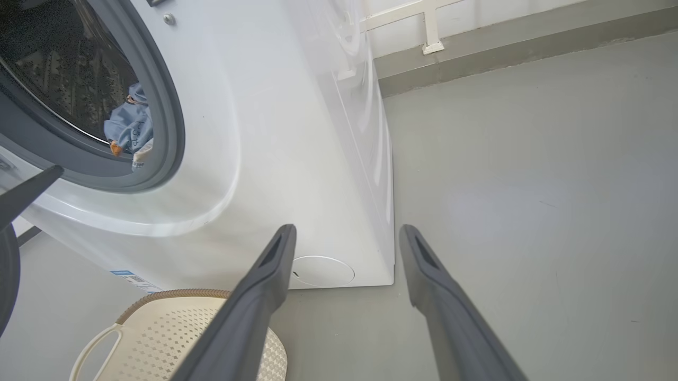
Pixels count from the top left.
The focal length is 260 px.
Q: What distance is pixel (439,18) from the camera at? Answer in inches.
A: 32.8 in.
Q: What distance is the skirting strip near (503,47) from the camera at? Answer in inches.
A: 28.6 in.
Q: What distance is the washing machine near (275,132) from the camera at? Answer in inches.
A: 8.9 in.
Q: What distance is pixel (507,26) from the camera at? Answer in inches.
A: 31.4 in.
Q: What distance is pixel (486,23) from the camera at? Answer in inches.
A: 32.9 in.
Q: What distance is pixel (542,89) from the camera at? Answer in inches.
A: 25.3 in.
